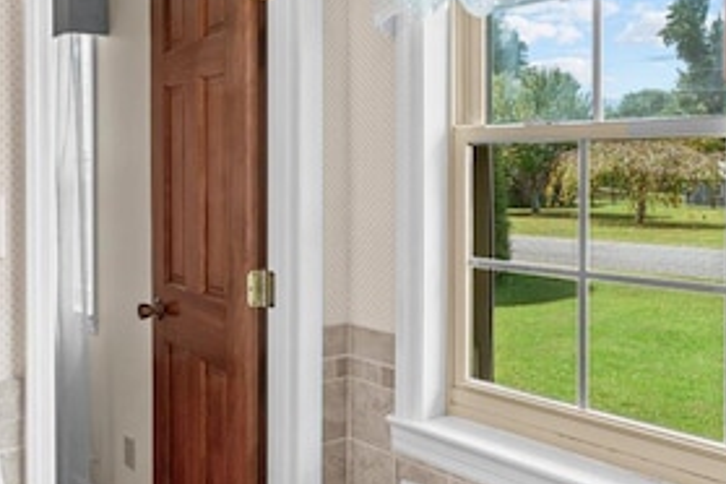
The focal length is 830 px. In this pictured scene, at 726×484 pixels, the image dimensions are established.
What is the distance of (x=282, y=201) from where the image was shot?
6.60 feet

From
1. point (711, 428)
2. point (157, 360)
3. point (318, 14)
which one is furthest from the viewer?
point (157, 360)

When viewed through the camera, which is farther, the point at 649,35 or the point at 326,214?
the point at 326,214

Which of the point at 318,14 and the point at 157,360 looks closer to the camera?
the point at 318,14

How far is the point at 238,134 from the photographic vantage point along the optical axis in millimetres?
2058

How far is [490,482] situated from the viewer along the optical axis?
1.82m

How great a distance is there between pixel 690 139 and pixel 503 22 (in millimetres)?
473

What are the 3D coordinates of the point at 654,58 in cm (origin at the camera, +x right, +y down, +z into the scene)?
(52, -34, 166)

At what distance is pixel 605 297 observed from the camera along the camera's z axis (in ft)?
5.85

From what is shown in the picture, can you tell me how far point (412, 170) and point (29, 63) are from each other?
886 millimetres

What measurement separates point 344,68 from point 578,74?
55cm

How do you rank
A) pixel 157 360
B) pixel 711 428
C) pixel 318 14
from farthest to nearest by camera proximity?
1. pixel 157 360
2. pixel 318 14
3. pixel 711 428

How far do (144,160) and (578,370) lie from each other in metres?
1.58

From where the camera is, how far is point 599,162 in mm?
1762

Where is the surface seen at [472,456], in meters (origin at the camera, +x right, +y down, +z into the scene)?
(0.21, 0.44, 1.84)

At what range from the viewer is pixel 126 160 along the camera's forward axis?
2880 millimetres

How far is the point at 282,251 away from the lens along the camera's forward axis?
2.02 m

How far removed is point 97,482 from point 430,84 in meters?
2.24

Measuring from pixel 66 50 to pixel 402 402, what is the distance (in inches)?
75.9

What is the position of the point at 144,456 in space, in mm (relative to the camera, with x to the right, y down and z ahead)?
(-798, 779, 2985)

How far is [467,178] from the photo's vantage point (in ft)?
6.40

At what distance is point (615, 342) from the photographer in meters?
1.78

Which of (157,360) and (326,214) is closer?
(326,214)
